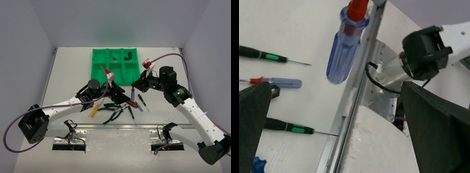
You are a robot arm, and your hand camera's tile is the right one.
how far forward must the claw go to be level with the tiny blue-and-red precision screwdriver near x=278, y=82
11.7 cm in the pointing direction.
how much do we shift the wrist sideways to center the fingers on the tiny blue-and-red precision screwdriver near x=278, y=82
I'd say 10.0 cm left.
